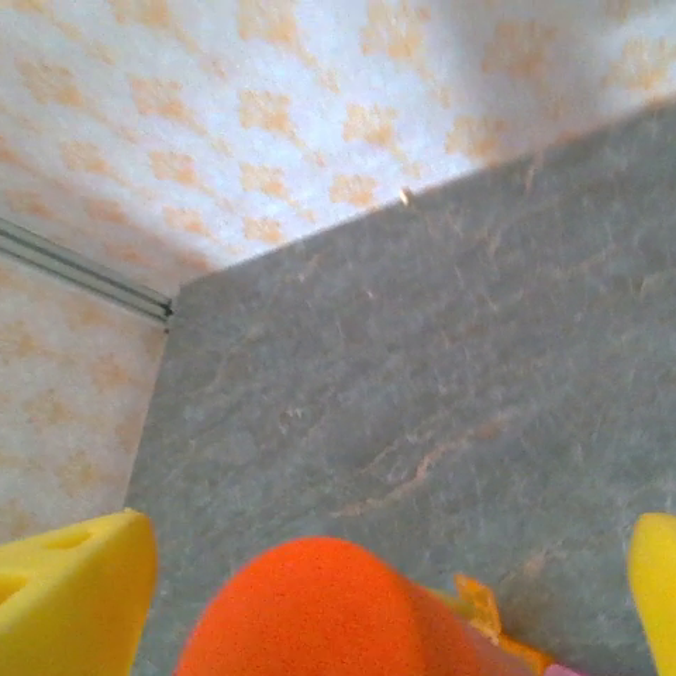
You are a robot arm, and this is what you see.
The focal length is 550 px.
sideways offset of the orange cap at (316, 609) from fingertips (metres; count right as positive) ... -0.014
